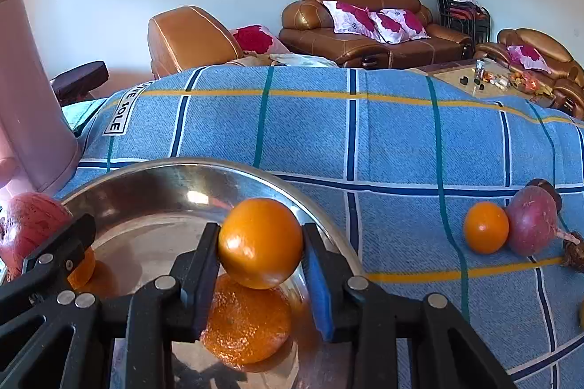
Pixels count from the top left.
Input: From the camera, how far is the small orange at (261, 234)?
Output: 9.9 centimeters
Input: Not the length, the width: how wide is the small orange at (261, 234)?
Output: 3.3 centimeters
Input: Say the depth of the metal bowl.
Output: 20.1 centimeters
